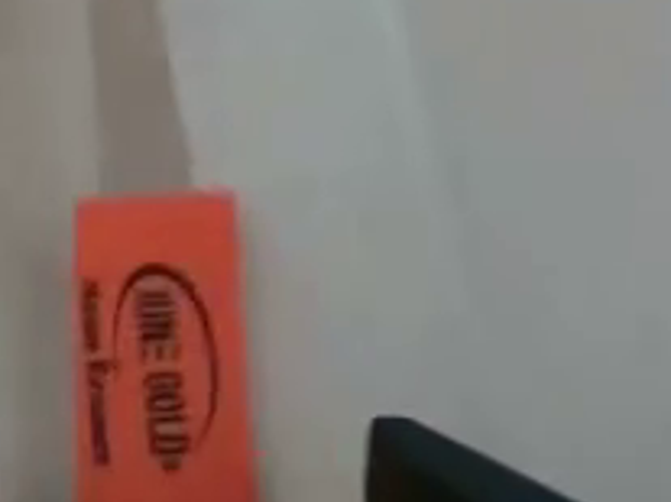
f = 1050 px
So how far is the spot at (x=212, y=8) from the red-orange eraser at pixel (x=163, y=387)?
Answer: 0.059 metres
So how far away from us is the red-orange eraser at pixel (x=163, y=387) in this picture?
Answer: 0.120 metres
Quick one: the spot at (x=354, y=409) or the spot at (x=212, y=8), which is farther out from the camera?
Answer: the spot at (x=212, y=8)
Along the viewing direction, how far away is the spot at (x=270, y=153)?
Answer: 0.142 metres
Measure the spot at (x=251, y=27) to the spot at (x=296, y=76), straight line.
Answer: 0.010 metres
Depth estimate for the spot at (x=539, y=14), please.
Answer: 0.159 metres
